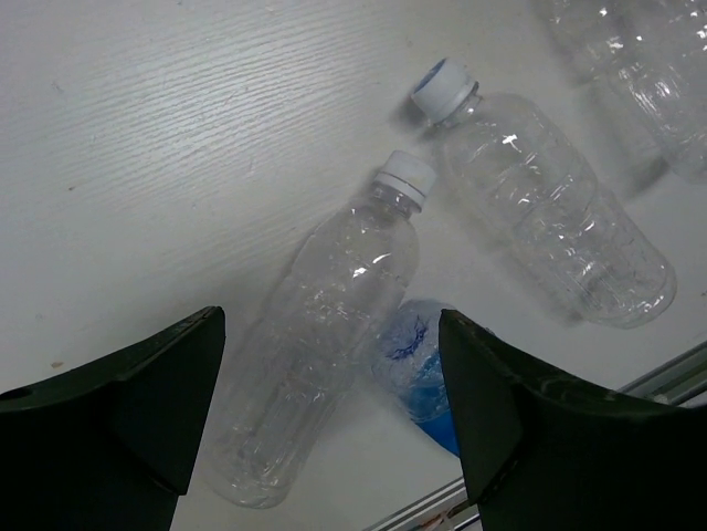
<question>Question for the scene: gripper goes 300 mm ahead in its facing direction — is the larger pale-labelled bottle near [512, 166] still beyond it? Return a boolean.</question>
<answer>False</answer>
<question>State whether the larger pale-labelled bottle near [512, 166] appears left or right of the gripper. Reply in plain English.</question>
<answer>Horizontally, the larger pale-labelled bottle near [512, 166] is offset from the gripper to the right.</answer>
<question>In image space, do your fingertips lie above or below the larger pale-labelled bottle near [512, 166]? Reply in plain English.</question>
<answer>In the image, the fingertips are below the larger pale-labelled bottle near [512, 166].</answer>
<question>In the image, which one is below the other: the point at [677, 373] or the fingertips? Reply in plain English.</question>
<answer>In the image, the point at [677, 373] is below the fingertips.</answer>
